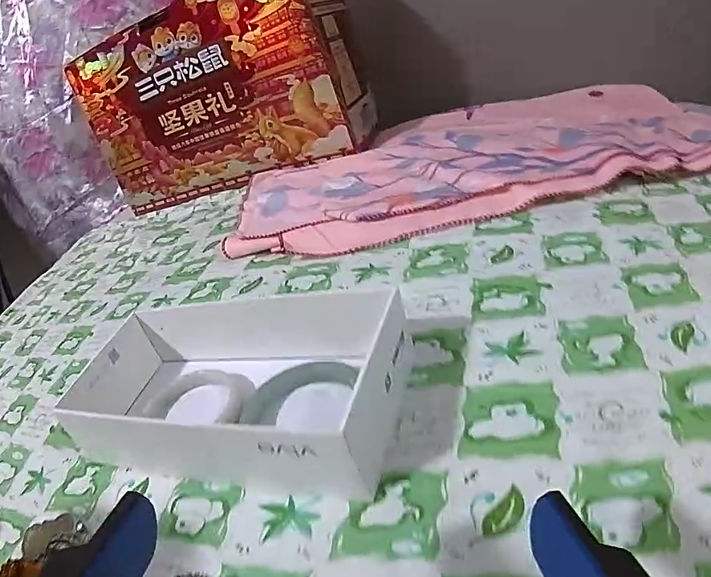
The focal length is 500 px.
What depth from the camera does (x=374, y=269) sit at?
1.152ft

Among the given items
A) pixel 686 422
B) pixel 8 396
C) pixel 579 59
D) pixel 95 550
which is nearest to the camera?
pixel 95 550

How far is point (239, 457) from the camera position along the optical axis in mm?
199

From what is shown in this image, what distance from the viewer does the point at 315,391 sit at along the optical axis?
25.1 centimetres

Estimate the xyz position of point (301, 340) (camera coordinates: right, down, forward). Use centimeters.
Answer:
(-3.1, 2.9, 27.9)

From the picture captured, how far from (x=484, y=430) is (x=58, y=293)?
1.814 feet

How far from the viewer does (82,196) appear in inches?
35.17

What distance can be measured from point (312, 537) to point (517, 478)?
0.09m

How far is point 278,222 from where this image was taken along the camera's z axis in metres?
0.46

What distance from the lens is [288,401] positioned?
0.25m

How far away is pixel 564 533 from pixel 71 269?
69.0 cm

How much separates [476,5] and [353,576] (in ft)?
2.44

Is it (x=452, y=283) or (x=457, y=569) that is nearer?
(x=457, y=569)

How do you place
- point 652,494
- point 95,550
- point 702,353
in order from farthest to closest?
point 702,353, point 652,494, point 95,550

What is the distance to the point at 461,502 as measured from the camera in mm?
178

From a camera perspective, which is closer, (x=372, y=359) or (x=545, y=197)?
(x=372, y=359)

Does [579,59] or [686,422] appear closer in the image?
[686,422]

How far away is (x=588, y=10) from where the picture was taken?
0.59m

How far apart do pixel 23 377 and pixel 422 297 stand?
14.65 inches

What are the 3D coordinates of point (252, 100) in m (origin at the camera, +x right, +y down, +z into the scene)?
(-0.128, -0.244, 0.591)

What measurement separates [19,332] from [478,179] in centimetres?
53.0

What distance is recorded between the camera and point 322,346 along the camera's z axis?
0.907 feet

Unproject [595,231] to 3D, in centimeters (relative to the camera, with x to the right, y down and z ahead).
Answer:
(16.8, -4.5, 31.9)
